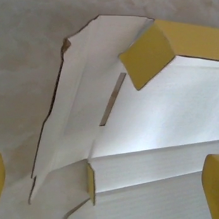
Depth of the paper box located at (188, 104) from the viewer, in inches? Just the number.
8.1
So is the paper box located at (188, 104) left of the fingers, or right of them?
right
